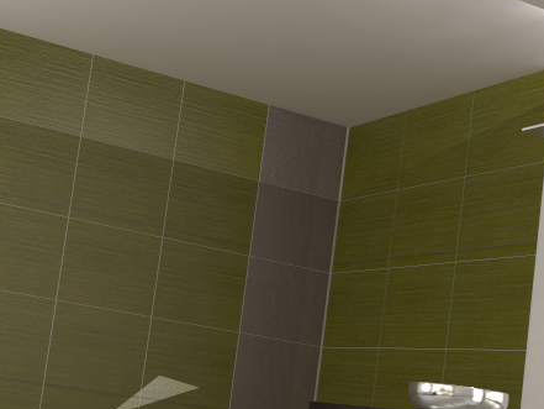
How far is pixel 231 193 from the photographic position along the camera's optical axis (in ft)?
19.3

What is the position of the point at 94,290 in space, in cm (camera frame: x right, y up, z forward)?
(-89, -43, 541)

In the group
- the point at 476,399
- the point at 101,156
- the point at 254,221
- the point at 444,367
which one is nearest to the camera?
the point at 476,399

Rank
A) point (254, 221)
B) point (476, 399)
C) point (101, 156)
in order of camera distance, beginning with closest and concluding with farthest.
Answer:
point (476, 399), point (101, 156), point (254, 221)

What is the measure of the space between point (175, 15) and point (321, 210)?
170 cm

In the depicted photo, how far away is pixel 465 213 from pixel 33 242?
6.82 ft

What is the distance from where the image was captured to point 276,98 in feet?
19.4

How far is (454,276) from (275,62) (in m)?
1.33

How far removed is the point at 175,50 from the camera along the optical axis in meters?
5.33

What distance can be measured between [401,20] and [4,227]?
2092 mm

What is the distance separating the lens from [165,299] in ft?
18.4

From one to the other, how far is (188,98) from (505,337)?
208 cm

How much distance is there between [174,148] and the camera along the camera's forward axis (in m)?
5.72

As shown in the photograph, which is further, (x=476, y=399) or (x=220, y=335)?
(x=220, y=335)

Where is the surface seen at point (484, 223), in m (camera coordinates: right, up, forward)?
(0.97, -0.09, 5.15)

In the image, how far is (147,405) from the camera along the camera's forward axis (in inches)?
216

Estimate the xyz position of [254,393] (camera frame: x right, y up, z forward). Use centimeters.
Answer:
(-9, -101, 581)

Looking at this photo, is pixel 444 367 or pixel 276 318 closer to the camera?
pixel 444 367

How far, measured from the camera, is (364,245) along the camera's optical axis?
5928 millimetres

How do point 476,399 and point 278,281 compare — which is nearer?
point 476,399

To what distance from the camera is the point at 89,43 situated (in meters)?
5.39

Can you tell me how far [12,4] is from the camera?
4963mm

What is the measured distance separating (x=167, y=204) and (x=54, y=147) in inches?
26.2
